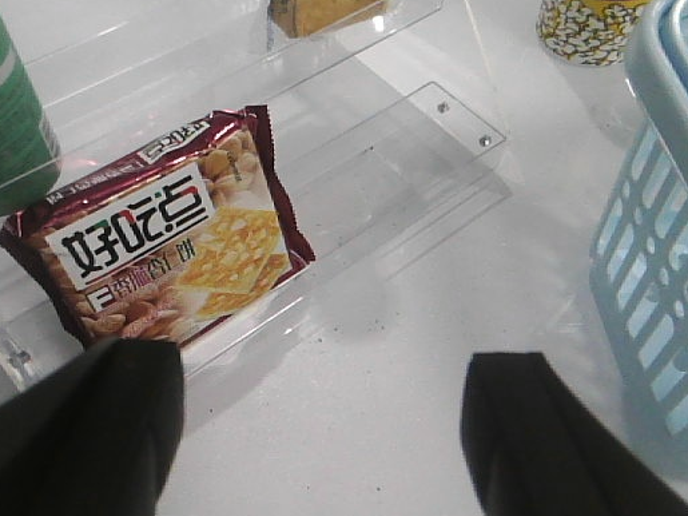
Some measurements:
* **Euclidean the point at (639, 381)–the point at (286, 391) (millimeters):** 205
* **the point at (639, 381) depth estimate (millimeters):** 386
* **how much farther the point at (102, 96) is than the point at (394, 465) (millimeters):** 155
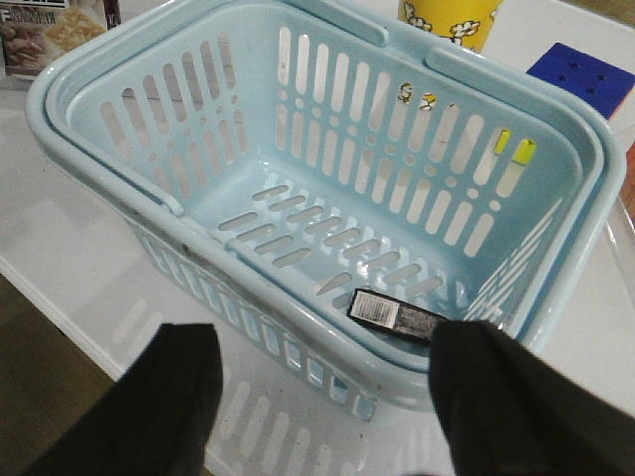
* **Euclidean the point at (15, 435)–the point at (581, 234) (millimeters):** 1238
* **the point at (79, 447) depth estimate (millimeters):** 73
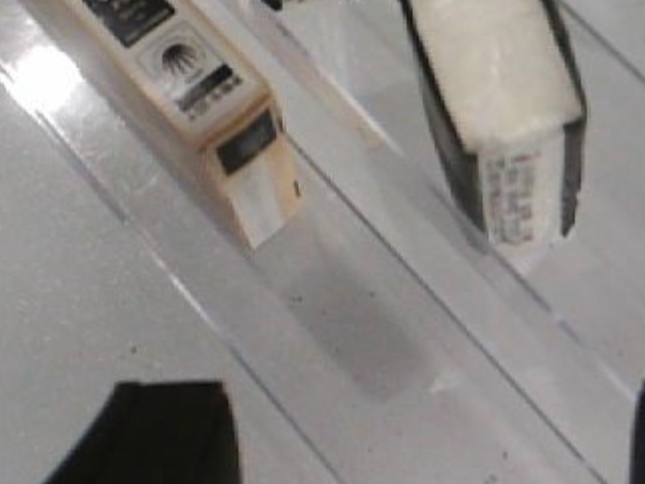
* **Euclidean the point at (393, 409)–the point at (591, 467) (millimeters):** 60
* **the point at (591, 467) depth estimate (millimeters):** 283
